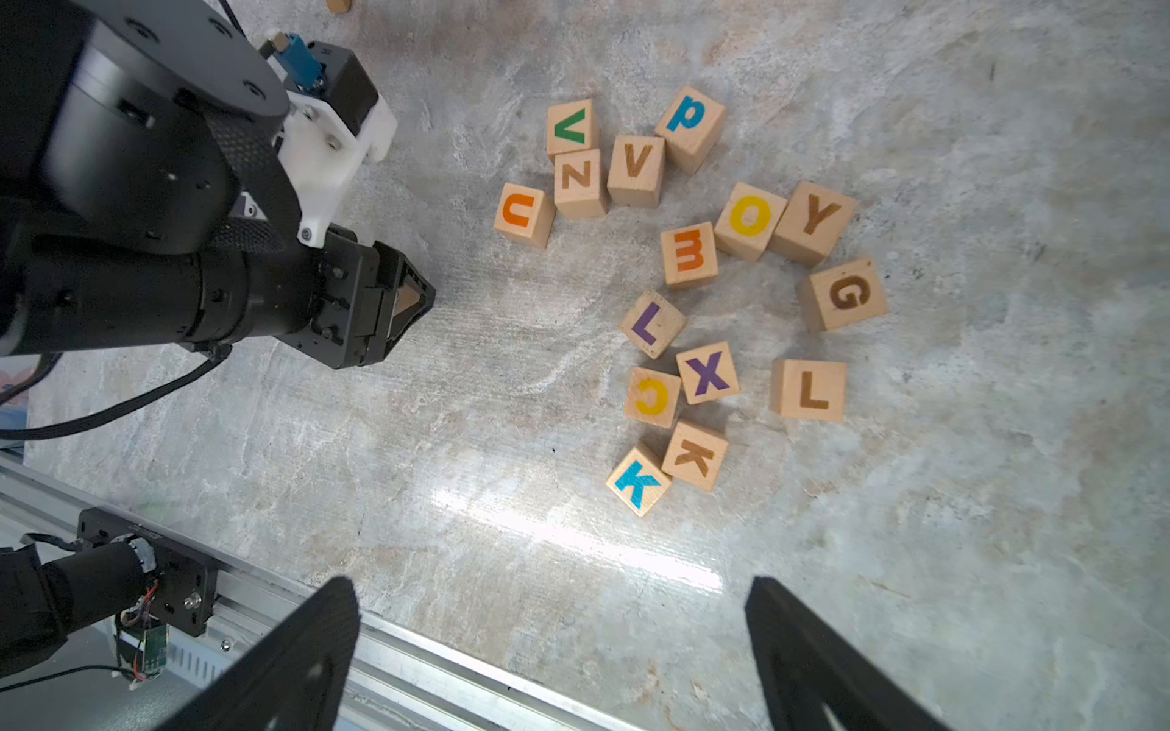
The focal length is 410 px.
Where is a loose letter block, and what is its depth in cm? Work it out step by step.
Position in the image: (690, 254)
Edge pixels: (685, 227), (693, 282)
Span in the image = √((693 - 685)² + (282 - 227)²) = 56 px
True span ≈ 3.1 cm
Depth = focal length × true span / span in the image = 410 × 3.1 / 56 = 22.7 cm
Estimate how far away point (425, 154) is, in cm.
32.6
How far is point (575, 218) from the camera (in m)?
0.288
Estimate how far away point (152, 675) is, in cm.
40.0
